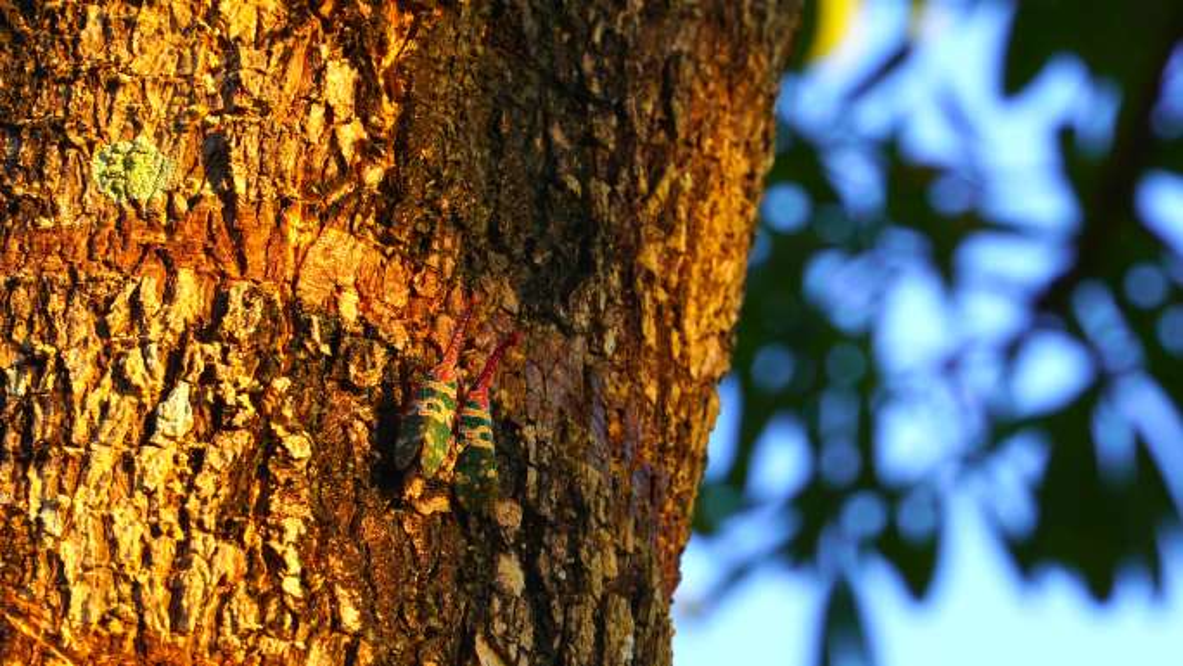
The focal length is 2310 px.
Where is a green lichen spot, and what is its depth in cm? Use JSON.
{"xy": [132, 170], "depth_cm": 54.1}
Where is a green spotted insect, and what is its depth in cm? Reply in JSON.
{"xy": [478, 436], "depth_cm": 54.9}
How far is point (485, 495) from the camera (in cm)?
54.7
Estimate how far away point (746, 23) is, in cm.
66.0
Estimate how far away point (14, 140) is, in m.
0.55
